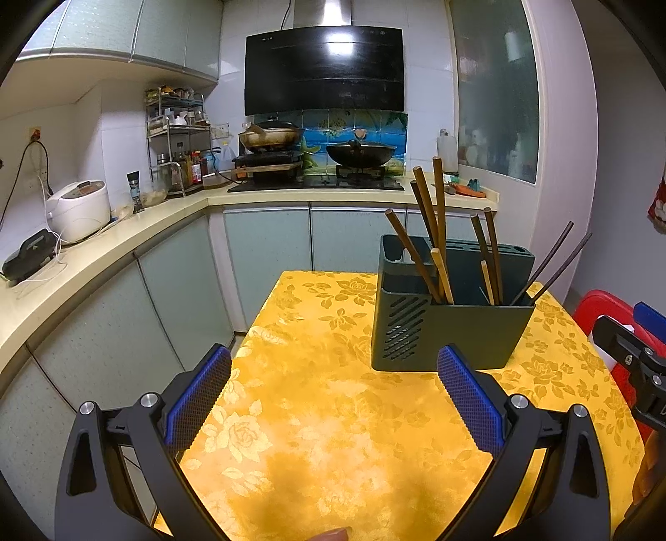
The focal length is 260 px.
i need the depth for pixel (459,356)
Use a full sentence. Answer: The range from the camera to pixel (459,356) is 0.09 m.
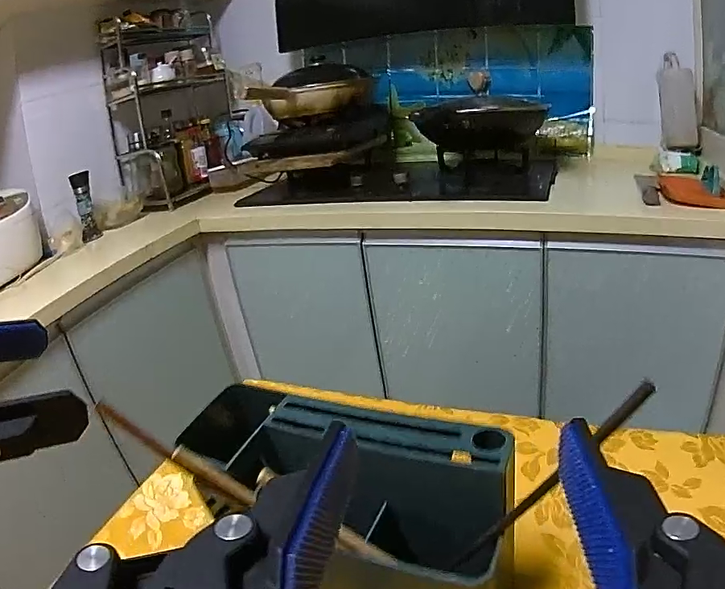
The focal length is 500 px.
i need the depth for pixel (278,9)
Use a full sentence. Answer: The range from the camera to pixel (278,9) is 1.29 m.
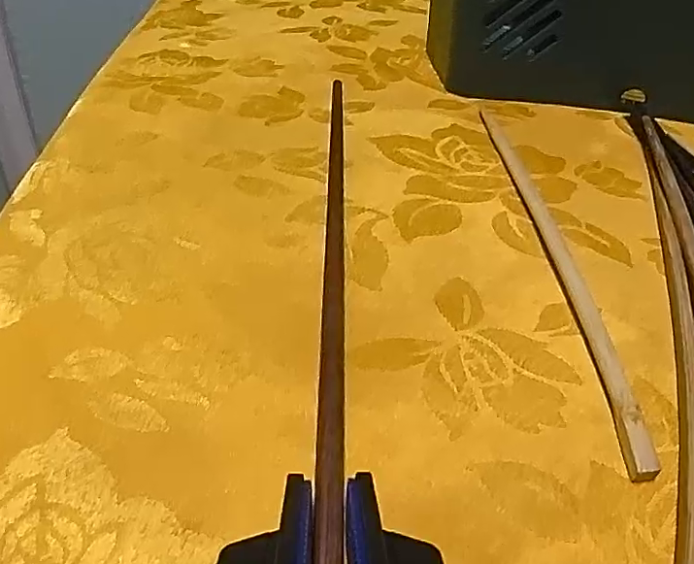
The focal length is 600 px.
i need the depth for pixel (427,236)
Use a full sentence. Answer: The range from the camera to pixel (427,236) is 0.20 m.
